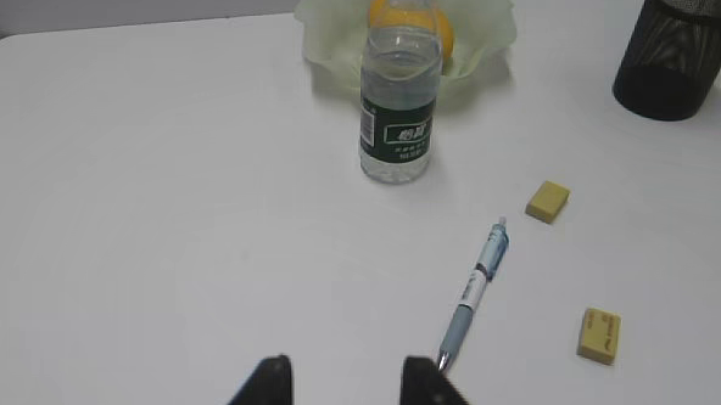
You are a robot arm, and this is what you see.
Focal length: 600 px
Wiping the photo from its left edge toward its right edge, which gets reached sooner, the eraser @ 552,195 or the bottle @ 402,54?
[A] the eraser
[B] the bottle
Answer: [B]
If you slide a sheet of paper up over the printed photo from its bottom edge, which of the bottle @ 402,54 or the eraser gets hidden first?
[A] the bottle
[B] the eraser
Answer: [B]
Wiping the photo from its left edge toward its right edge, which gets reached sooner, the bottle @ 402,54 or the eraser?
[A] the bottle
[B] the eraser
Answer: [A]
